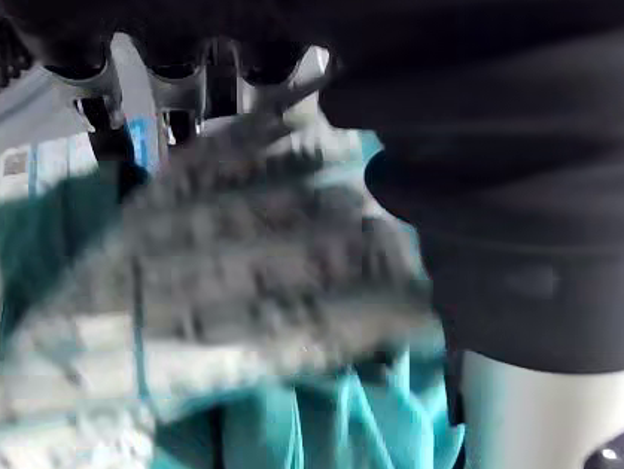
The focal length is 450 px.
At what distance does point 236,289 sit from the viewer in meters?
0.10

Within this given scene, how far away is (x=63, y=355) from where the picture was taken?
0.11m

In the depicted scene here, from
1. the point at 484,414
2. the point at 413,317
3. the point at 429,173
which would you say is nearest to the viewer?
the point at 429,173

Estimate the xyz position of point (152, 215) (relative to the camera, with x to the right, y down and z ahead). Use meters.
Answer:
(-0.049, -0.006, 0.135)

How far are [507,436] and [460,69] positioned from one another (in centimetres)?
7.0

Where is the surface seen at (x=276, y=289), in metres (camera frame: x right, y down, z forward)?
(-0.009, 0.013, 0.107)

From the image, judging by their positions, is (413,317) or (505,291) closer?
(505,291)

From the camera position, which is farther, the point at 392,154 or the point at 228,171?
the point at 228,171

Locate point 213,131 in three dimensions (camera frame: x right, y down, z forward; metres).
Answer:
(-0.032, -0.034, 0.146)

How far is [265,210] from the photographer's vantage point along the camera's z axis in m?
0.14

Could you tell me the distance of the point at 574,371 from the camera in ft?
0.25

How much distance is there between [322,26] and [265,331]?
0.193 ft

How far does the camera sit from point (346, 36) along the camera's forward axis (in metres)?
0.06

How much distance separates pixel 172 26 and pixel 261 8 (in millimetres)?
17

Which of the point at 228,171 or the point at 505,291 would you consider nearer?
the point at 505,291

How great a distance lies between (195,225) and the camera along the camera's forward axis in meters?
0.13

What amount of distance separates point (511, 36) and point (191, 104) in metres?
0.12

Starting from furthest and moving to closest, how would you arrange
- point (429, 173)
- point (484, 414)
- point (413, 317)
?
1. point (413, 317)
2. point (484, 414)
3. point (429, 173)

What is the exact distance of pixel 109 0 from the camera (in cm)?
7.2

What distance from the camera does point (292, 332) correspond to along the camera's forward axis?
0.314 feet

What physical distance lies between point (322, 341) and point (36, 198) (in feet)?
0.40

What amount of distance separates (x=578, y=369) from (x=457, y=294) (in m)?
0.02

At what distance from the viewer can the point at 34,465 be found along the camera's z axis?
0.386 ft
